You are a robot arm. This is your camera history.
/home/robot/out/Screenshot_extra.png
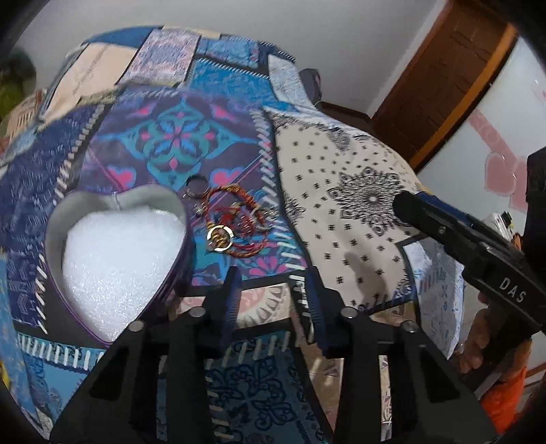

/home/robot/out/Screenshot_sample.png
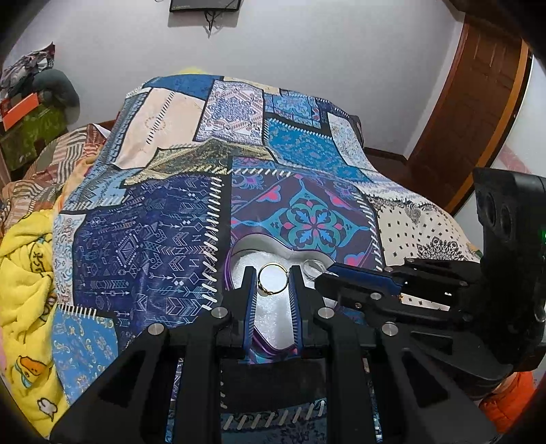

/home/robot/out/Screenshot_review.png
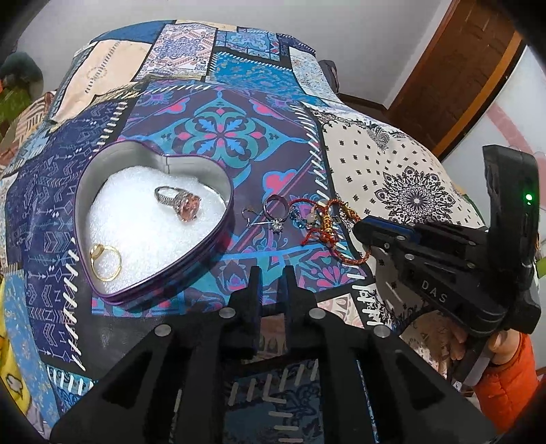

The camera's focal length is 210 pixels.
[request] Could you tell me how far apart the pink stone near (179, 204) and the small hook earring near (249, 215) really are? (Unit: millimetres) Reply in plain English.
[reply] The segment joining the pink stone near (179, 204) and the small hook earring near (249, 215) has a length of 58 mm.
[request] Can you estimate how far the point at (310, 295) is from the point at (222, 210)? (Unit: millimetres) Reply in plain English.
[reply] The point at (222, 210) and the point at (310, 295) sit about 64 mm from each other.
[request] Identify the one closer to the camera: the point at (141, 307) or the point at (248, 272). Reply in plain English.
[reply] In the depth comparison of the point at (141, 307) and the point at (248, 272), the closer one is the point at (141, 307).
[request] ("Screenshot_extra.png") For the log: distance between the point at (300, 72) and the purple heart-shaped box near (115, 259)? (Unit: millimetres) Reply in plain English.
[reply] In the real scene, the point at (300, 72) and the purple heart-shaped box near (115, 259) are separated by 1674 mm, point to point.
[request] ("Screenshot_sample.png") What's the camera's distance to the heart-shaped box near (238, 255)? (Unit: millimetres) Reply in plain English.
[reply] Along the camera's viewing axis, the heart-shaped box near (238, 255) is 175 mm out.
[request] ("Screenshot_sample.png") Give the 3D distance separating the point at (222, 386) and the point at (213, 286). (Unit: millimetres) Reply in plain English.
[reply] The Euclidean distance from the point at (222, 386) to the point at (213, 286) measures 87 mm.
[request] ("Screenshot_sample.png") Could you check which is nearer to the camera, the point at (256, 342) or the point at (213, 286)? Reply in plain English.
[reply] Of the two, the point at (256, 342) and the point at (213, 286), the one nearest the camera is the point at (256, 342).
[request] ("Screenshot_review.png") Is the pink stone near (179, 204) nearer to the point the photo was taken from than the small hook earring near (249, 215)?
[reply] yes
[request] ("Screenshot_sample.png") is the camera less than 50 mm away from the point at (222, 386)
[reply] no
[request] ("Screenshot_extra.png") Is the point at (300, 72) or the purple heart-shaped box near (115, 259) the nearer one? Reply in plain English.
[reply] In the comparison between the point at (300, 72) and the purple heart-shaped box near (115, 259), the closer to the camera is the purple heart-shaped box near (115, 259).
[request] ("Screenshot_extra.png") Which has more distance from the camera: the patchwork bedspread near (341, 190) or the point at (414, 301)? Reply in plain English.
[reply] Between the patchwork bedspread near (341, 190) and the point at (414, 301), the one that lies farther from the camera is the patchwork bedspread near (341, 190).
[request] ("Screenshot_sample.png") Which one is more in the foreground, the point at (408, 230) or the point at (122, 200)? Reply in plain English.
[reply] Between the point at (122, 200) and the point at (408, 230), the nearer to the camera turns out to be the point at (122, 200).
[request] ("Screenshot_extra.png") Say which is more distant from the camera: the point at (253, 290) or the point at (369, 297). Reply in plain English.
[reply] Between the point at (369, 297) and the point at (253, 290), the one that lies farther from the camera is the point at (369, 297).
